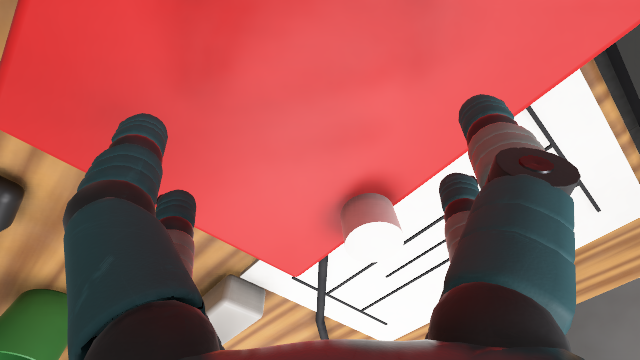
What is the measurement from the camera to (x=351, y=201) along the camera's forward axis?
0.747 ft

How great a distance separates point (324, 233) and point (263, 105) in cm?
12.3

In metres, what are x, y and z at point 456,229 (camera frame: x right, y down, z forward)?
(0.051, 0.018, 0.109)

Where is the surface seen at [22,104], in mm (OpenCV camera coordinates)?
(-179, -45, 175)

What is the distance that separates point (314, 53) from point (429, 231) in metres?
0.304

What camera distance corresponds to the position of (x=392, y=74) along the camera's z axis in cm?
17.5

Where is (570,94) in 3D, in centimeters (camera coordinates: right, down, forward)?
(24.5, -8.3, 28.5)

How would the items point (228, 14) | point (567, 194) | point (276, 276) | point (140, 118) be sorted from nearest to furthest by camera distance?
point (567, 194) < point (140, 118) < point (228, 14) < point (276, 276)

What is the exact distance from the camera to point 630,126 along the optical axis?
121.5 cm

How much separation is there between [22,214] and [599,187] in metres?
0.704

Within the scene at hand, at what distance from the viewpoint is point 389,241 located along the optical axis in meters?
0.210

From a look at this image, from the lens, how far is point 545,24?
0.162 metres

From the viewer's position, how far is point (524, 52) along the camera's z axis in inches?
6.71

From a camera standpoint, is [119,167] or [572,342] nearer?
[119,167]

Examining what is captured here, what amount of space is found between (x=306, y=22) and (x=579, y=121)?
314 mm

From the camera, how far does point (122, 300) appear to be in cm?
4.5

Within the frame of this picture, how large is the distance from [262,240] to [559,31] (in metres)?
0.247

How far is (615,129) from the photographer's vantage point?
31.9 centimetres

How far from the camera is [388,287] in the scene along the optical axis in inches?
18.18

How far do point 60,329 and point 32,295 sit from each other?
0.215 feet

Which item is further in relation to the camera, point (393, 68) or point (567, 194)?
point (393, 68)

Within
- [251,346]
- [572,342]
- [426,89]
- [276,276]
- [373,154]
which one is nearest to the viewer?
[426,89]

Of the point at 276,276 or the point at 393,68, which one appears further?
the point at 276,276
